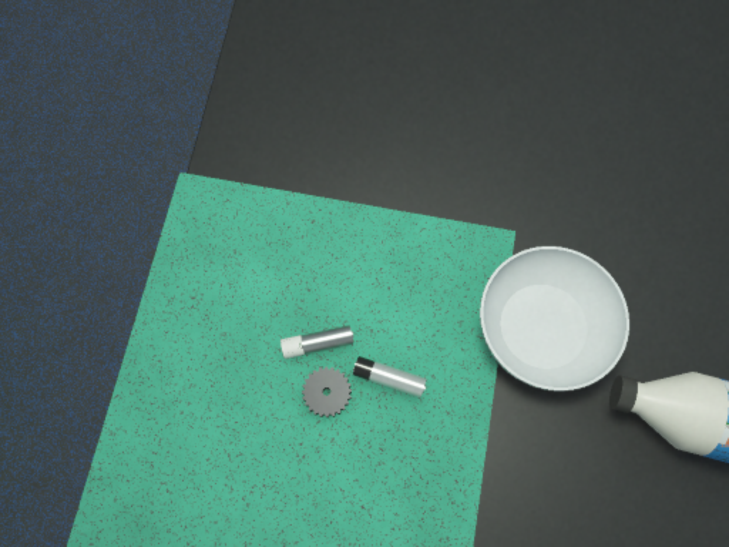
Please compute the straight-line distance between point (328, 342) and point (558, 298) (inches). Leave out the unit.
8.7
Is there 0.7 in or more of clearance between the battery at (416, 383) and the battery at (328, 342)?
no
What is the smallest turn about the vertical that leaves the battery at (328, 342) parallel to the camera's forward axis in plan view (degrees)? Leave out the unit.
79
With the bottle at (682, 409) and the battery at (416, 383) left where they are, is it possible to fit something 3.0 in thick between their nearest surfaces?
yes
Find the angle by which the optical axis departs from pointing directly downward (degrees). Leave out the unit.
17
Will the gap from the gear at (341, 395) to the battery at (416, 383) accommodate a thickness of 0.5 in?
no
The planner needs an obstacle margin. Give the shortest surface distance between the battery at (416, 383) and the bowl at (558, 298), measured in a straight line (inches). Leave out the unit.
2.4
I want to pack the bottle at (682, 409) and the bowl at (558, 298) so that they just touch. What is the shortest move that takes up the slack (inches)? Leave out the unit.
0.4
